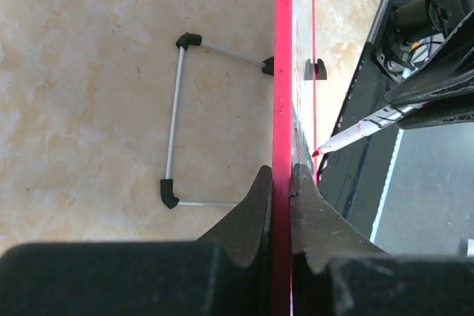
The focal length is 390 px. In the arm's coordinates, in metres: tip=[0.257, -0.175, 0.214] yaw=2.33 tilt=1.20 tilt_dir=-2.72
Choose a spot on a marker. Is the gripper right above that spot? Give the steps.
Marker: pixel (387, 115)
Where the gripper would land: (117, 190)
Offset right in the picture ≈ 0.086 m
Offset up in the picture ≈ 0.038 m
Picture right, in the arm's axes = (cos(yaw), sin(yaw)) = (cos(2.33), sin(2.33)) = (-0.688, 0.725)
Picture up, in the arm's axes = (-sin(yaw), cos(yaw)) = (-0.725, -0.688)
Move = offset right · picture right + offset up · picture up = 0.086 · (-0.688, 0.725) + 0.038 · (-0.725, -0.688) = (-0.087, 0.036) m
Goal = tip + move = (0.257, -0.175) + (-0.087, 0.036) = (0.170, -0.139) m
Length of the move = √((-0.087)² + 0.036²) = 0.094 m
Lined up (within 0.02 m)? 0.094 ≥ 0.02, so no
